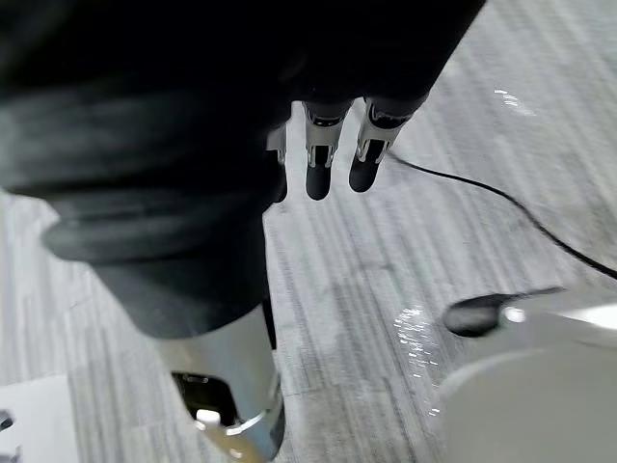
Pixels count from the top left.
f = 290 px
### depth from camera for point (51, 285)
The camera is 1.209 m from point (51, 285).

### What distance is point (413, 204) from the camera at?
Close to 0.587 m.

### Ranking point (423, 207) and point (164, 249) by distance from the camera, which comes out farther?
Point (423, 207) is further.

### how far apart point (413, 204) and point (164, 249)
Around 0.591 m, point to point.

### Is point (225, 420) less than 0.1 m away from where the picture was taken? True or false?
true

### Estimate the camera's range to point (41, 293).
About 1.242 m from the camera.

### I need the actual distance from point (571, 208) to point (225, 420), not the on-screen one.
Estimated: 0.679 m.

